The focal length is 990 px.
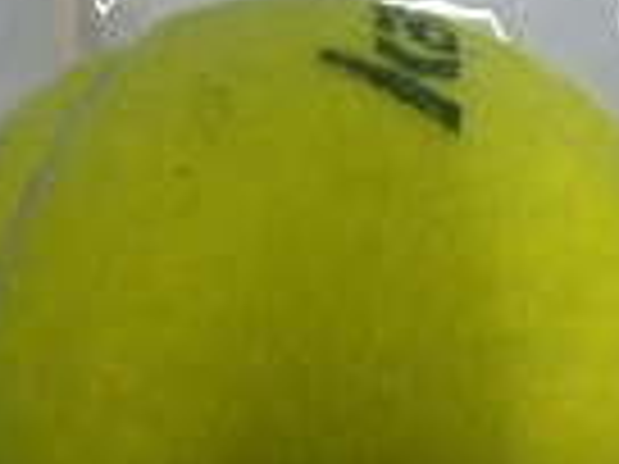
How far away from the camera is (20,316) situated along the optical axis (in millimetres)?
68

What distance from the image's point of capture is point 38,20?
0.305 m

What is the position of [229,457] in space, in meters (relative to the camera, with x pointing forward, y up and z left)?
(0.063, -0.014, 0.005)

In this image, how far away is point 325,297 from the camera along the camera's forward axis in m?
0.066

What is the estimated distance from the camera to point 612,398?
0.068 meters

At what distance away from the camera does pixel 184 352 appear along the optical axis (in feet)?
0.211

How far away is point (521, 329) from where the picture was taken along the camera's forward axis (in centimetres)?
6.7

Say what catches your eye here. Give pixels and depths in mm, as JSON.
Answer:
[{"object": "tennis ball", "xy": [325, 393], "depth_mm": 64}]

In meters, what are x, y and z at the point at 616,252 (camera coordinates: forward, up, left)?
(0.072, -0.002, -0.021)

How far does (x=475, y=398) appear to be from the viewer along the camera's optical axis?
65mm

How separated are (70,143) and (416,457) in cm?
3.5

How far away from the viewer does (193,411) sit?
2.49 inches

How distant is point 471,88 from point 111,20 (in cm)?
24.8

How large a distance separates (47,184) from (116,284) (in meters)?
0.011
